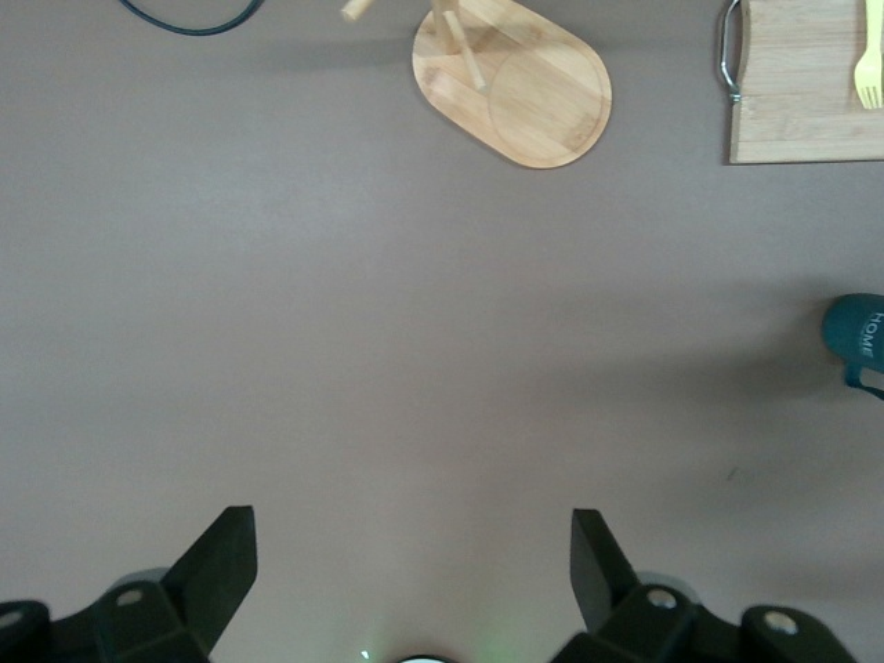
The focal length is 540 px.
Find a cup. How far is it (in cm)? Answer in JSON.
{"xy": [858, 339], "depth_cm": 54.2}
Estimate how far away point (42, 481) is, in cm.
66.3
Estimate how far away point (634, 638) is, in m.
0.092
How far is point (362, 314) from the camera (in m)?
0.615
